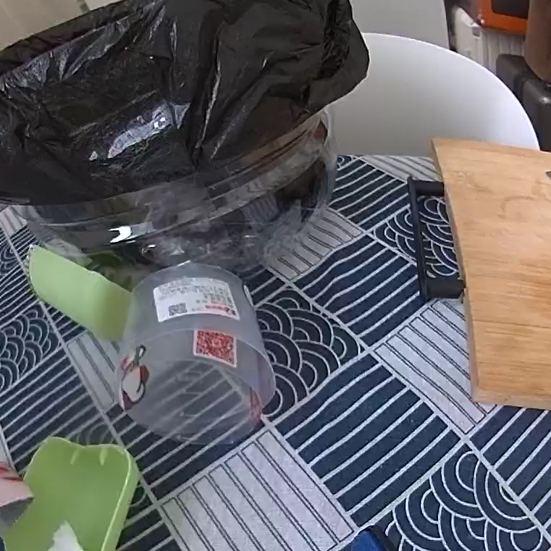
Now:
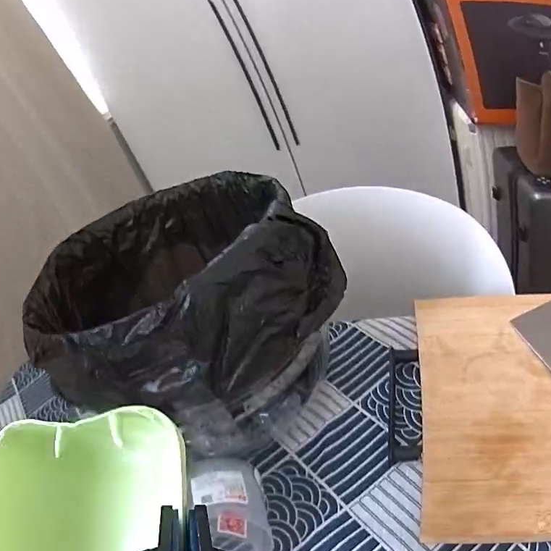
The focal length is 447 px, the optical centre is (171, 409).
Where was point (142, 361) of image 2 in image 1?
[91, 110]
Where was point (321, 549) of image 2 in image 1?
[339, 402]
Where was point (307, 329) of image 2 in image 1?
[320, 98]
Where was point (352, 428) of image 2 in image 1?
[367, 259]
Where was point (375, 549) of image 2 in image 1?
[414, 405]
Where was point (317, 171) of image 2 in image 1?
hidden
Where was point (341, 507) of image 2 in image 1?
[362, 349]
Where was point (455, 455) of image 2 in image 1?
[507, 294]
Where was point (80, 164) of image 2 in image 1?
hidden
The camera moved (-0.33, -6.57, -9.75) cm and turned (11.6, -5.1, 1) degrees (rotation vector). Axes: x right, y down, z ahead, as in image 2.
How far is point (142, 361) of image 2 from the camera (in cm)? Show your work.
In image 1: (91, 110)
Lens distortion: too large to triangulate
Depth ≈ 28.2 cm
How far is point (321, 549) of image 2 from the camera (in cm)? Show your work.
In image 1: (339, 402)
Lens distortion: too large to triangulate
Depth ≈ 31.2 cm
